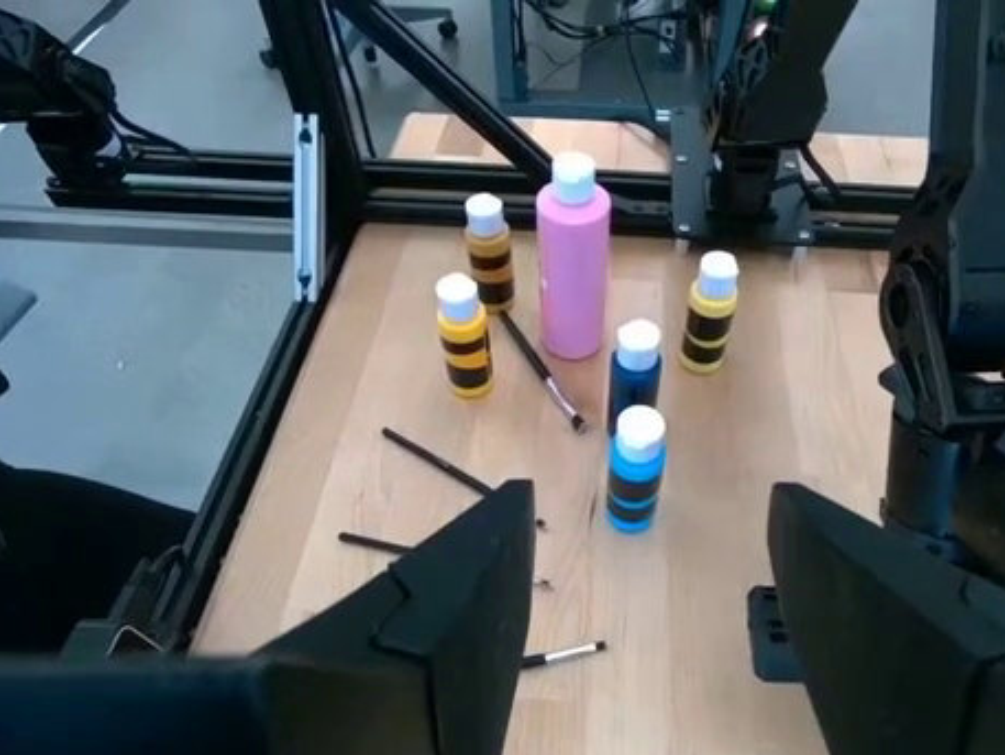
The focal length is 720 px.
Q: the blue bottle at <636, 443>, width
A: About 3 centimeters
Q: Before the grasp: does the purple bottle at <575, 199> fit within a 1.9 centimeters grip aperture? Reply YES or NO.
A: NO
